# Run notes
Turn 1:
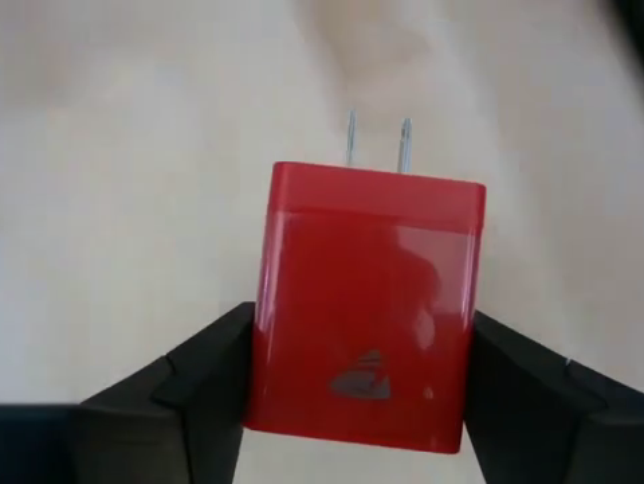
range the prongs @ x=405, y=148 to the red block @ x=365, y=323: 83 mm
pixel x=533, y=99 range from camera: 148 mm
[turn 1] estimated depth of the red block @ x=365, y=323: 87 mm
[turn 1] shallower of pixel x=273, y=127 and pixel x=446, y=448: pixel x=446, y=448
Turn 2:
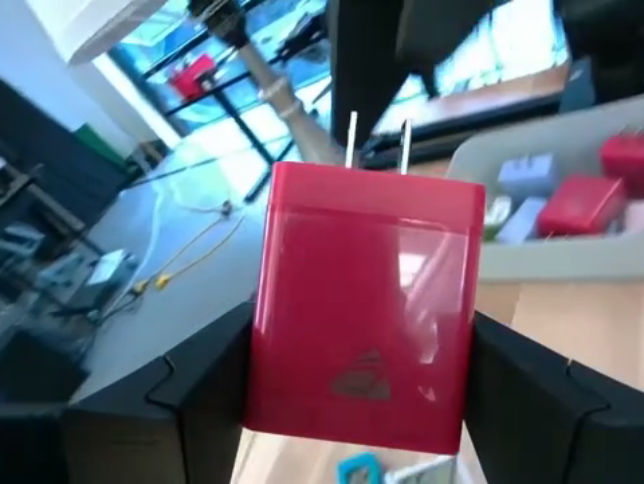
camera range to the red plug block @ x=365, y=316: 88 mm
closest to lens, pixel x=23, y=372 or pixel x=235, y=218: pixel x=23, y=372
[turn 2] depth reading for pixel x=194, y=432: 65 mm
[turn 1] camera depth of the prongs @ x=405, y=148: 152 mm
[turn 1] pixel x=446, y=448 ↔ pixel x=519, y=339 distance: 26 mm
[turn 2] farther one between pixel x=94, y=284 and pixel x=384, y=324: pixel x=94, y=284
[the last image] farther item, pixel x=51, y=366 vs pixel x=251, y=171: pixel x=251, y=171
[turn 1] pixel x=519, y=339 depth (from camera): 86 mm
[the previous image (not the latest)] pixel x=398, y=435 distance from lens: 87 mm
